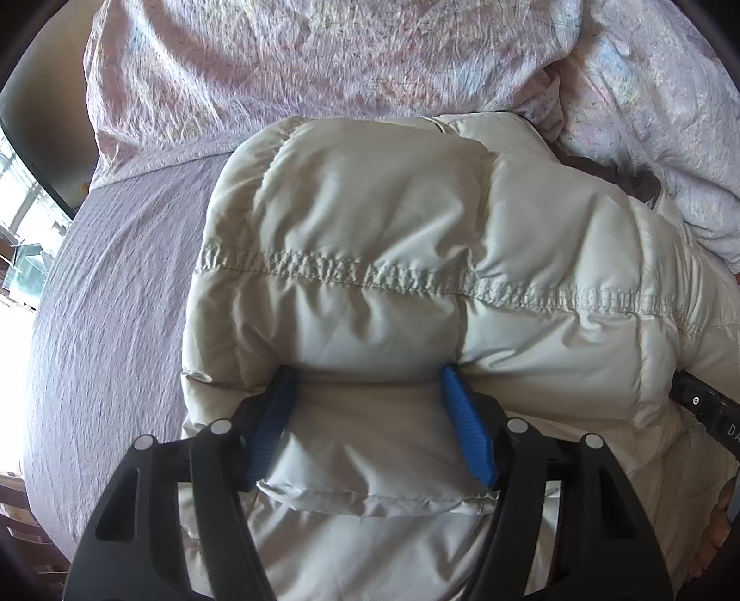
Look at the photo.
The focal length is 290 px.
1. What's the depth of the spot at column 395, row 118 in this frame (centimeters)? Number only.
19.4
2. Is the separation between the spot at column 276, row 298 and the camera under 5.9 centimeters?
nope
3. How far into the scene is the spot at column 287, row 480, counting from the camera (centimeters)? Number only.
9.0
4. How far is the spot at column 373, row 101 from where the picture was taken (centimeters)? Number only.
18.9
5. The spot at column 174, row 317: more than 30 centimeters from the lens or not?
nope
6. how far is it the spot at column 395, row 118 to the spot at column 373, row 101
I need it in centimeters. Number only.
2.4
